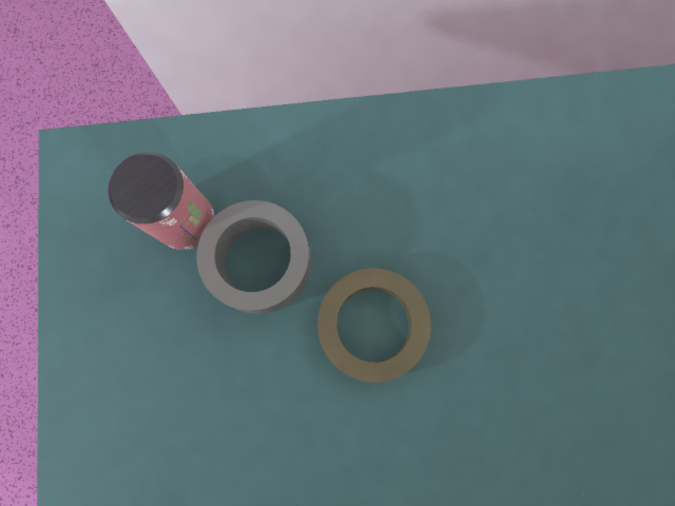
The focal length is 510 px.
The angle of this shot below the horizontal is 79°.
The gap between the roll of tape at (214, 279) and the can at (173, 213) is 7 mm.
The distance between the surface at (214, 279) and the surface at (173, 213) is 85 mm.
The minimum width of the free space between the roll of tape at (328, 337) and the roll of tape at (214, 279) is 26 mm.
